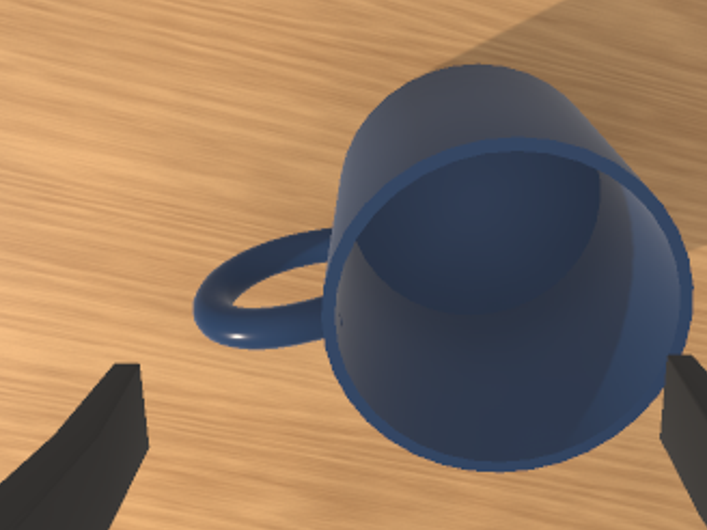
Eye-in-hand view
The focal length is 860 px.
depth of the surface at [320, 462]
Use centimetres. 30.4
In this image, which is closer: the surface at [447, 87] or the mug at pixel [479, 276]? surface at [447, 87]
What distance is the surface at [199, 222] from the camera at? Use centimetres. 27.0
